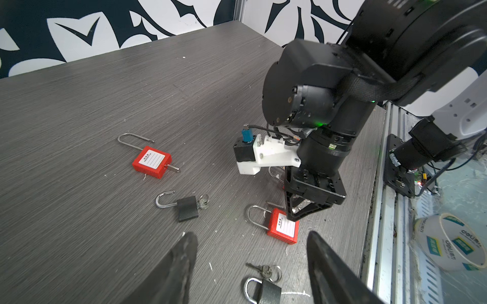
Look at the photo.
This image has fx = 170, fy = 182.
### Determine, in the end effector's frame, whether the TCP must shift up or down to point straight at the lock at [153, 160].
down

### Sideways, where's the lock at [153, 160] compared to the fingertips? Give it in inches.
6.2 inches to the left

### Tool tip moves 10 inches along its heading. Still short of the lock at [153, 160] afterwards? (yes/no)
no

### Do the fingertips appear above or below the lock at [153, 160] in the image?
below

